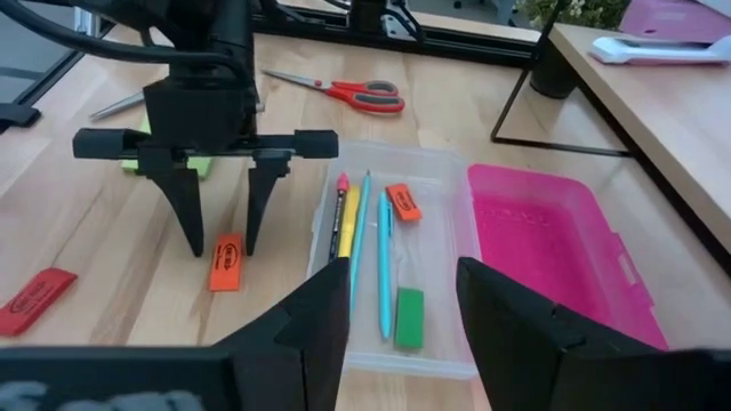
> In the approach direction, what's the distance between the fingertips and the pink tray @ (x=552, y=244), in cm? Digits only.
23
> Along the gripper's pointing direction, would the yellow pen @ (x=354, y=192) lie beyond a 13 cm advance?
Yep
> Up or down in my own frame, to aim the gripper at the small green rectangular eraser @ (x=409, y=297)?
down
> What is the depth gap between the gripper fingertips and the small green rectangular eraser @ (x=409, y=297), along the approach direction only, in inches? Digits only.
6
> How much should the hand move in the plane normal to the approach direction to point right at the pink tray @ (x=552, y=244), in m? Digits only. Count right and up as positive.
(+0.17, -0.11)
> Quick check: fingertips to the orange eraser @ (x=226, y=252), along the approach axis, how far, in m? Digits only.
0.17
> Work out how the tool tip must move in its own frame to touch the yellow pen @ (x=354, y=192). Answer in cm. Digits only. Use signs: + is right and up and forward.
(-2, -6, +24)
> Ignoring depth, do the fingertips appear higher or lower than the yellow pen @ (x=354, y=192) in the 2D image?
Lower
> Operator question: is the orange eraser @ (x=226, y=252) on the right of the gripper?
Nope
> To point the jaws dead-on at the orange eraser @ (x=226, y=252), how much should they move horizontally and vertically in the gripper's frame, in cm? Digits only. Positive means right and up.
(-12, -8)
